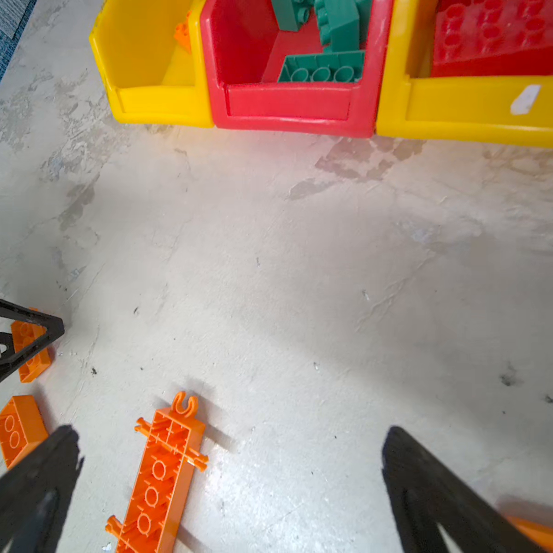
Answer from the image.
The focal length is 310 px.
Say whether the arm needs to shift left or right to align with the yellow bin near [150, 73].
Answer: left
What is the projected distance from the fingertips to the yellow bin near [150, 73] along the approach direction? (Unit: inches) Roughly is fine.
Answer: 12
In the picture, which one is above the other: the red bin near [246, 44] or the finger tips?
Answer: the red bin near [246, 44]
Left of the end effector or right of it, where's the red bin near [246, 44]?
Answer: right
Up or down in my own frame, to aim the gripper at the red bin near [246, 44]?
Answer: up
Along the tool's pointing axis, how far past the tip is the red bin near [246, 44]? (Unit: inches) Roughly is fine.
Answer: 9
